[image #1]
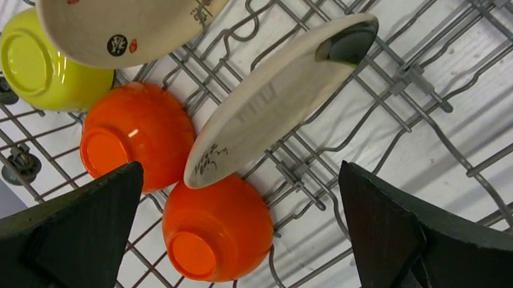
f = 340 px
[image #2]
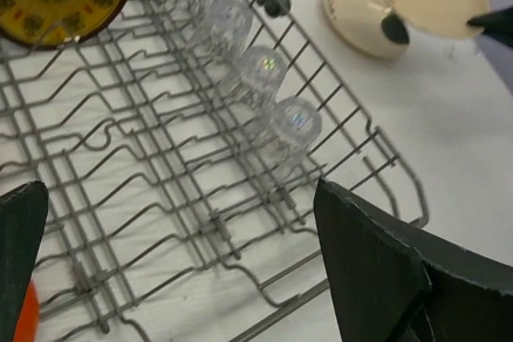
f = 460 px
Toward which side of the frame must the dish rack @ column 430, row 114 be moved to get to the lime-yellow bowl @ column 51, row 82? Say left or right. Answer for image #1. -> left
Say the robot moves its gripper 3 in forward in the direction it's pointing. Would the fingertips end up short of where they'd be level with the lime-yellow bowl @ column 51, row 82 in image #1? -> yep
